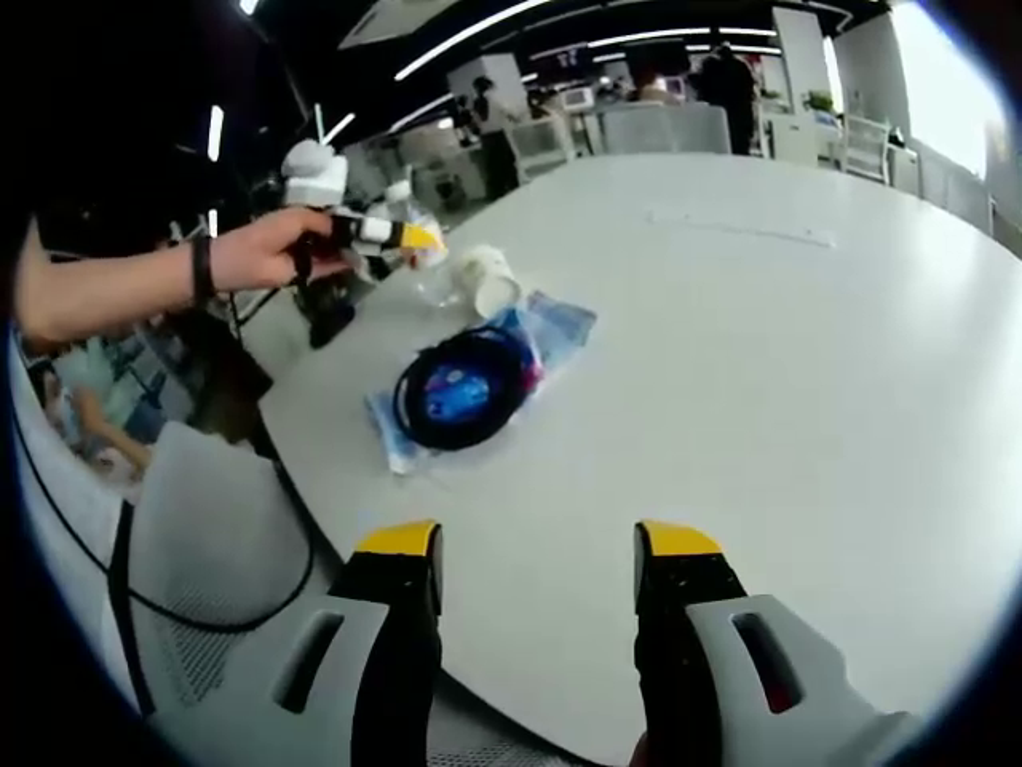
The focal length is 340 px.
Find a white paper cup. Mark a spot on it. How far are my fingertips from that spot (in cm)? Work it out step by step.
Where the fingertips would meet: pixel (554, 512), depth ≈ 12.8 cm
White paper cup: pixel (487, 280), depth ≈ 34.2 cm
Ahead = object depth − fingertip depth = 34.2 − 12.8 = 21.4 cm
Right of the fingertips ≈ -5.2 cm
Down from the fingertips ≈ -15.3 cm
Straight-line distance = √(ahead² + right² + down²) = √(21.4² + (-5.2)² + (-15.3)²) = 26.8 cm
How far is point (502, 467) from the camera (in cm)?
23.7
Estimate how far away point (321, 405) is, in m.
0.373
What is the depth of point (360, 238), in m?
0.297
